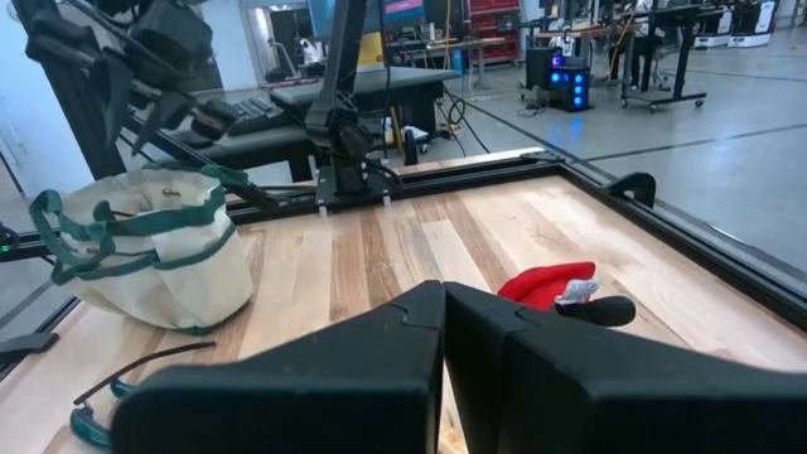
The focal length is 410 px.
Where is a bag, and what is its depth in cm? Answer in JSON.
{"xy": [149, 254], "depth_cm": 37.7}
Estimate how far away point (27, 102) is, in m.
3.096
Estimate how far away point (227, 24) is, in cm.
405.5
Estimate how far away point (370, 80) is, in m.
1.135
